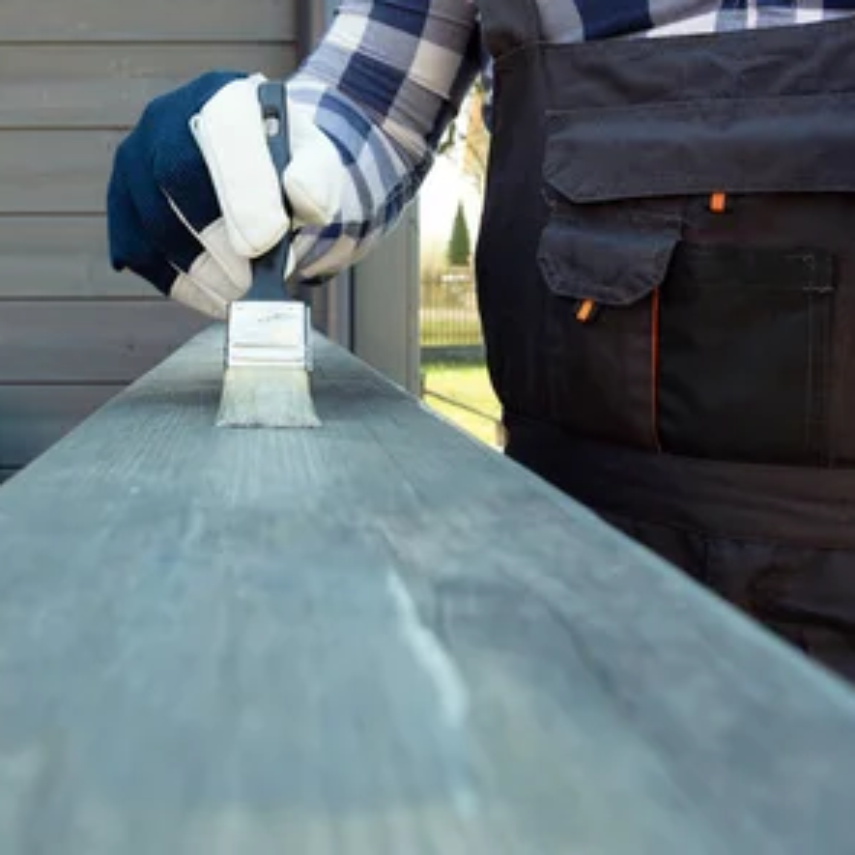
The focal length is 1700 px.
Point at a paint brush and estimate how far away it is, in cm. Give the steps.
Position in the image: (268, 323)
Opposite edges: (265, 427), (276, 82)
Size in pixels = √((276 − 265)² + (427 − 82)²) = 345 px
True size ≈ 17.0 cm
Depth = focal length × true size ÷ size in pixels = 1700 × 17.0 ÷ 345 = 83.8 cm
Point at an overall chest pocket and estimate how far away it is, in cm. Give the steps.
Position in the image: (714, 259)
Opposite edges: (688, 105), (746, 462)
Size in pixels = √((746 − 688)² + (462 − 105)²) = 362 px
True size ≈ 19.0 cm
Depth = focal length × true size ÷ size in pixels = 1700 × 19.0 ÷ 362 = 89.2 cm
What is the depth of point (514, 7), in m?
1.001
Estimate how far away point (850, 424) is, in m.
0.852
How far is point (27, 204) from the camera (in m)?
1.825
